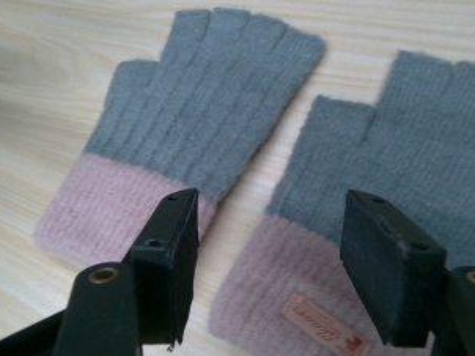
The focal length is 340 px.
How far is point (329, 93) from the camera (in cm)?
16.9
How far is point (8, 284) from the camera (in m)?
0.18
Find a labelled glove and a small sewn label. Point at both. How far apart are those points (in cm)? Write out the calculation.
Labelled glove: at (445, 158), depth ≈ 13.6 cm
Small sewn label: at (324, 331), depth ≈ 12.0 cm
Offset across the image ≈ 8.2 cm
Depth offset = 13.6 - 12.0 = 1.6 cm
Total distance = √(offset across the image² + depth offset²) = √(8.2² + 1.6²) = 8.4 cm
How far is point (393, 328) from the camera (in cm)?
6.8
